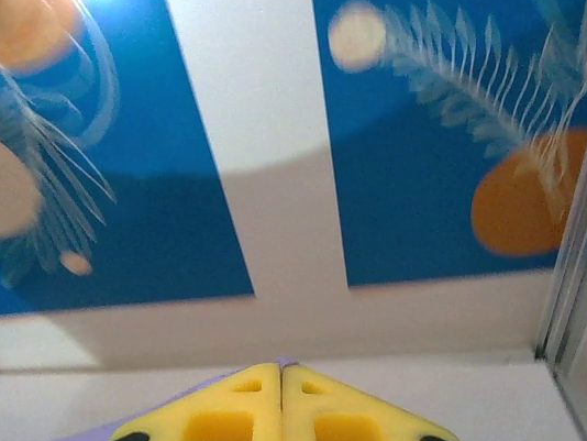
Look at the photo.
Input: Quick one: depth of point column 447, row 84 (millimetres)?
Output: approx. 407 mm
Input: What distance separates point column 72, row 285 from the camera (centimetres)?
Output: approx. 58 cm
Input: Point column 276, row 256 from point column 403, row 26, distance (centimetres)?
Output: approx. 29 cm
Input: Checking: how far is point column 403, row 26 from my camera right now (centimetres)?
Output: approx. 38 cm
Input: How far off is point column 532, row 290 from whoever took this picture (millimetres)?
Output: approx. 555 mm
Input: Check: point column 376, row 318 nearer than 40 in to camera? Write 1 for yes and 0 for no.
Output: 1
